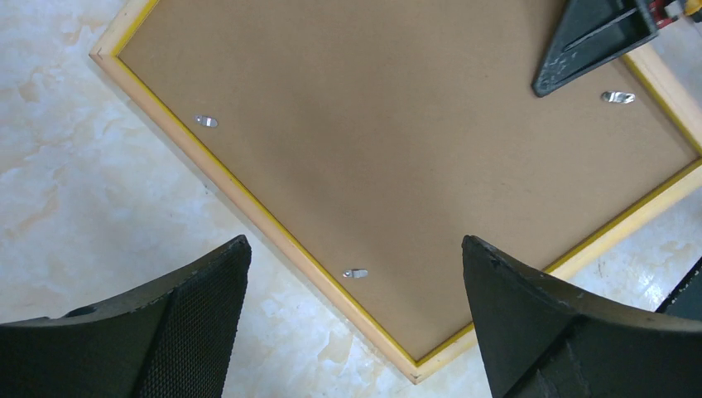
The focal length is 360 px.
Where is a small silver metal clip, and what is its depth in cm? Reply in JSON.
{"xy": [617, 97], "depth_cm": 28.2}
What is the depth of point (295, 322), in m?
0.35
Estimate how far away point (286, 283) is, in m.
0.35
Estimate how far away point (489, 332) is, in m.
0.12
